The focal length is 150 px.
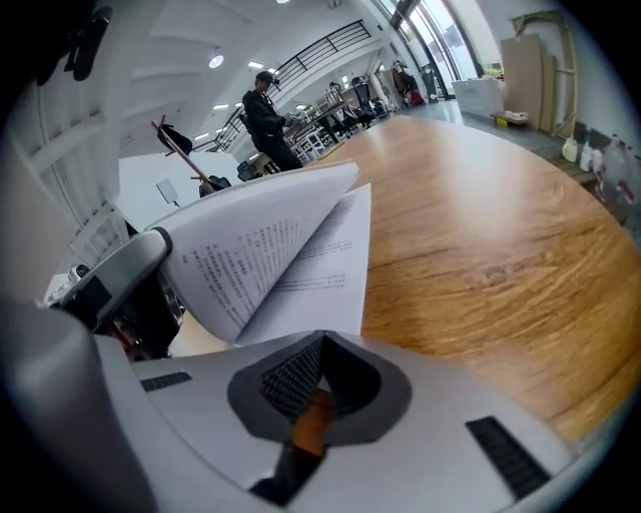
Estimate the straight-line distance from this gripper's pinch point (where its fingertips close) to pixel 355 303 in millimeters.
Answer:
36

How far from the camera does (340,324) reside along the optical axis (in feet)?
0.361

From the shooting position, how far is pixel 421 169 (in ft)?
0.583

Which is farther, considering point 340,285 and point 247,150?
point 247,150

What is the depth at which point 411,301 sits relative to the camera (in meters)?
0.092

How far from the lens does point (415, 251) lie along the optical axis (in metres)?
0.112

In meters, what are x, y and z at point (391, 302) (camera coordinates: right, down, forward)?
(0.047, 0.032, 0.100)

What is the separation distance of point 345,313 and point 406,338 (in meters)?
0.049

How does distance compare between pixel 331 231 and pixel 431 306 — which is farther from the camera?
pixel 331 231

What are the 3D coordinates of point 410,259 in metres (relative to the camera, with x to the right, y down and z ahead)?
(0.069, 0.002, 0.111)

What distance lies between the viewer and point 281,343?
0.080 meters

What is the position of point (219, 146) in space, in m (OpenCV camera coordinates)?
(-4.013, -4.227, 4.343)

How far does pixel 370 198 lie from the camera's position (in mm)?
197

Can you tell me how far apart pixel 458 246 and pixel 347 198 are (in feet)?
0.565

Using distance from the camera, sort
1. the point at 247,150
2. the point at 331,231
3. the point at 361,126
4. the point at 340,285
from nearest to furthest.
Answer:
the point at 340,285, the point at 331,231, the point at 361,126, the point at 247,150

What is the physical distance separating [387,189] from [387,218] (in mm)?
65

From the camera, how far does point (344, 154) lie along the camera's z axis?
472 mm

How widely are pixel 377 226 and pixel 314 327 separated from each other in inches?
4.63

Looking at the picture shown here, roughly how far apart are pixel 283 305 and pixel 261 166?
3886mm

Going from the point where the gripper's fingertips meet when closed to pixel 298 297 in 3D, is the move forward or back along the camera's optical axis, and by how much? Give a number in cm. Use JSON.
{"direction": "forward", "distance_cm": 4.3}

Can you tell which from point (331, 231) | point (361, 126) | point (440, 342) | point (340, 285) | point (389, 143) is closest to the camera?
point (440, 342)

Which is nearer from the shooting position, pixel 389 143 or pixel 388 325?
pixel 388 325

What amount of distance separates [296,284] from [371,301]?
8.5 centimetres

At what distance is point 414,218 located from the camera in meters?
0.134

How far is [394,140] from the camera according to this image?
0.315 m

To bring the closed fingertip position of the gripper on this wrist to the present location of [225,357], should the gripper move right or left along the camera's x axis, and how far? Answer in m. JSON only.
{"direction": "left", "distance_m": 0.039}

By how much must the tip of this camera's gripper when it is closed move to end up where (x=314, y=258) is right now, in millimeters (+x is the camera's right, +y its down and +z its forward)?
(-4, -51, 69)
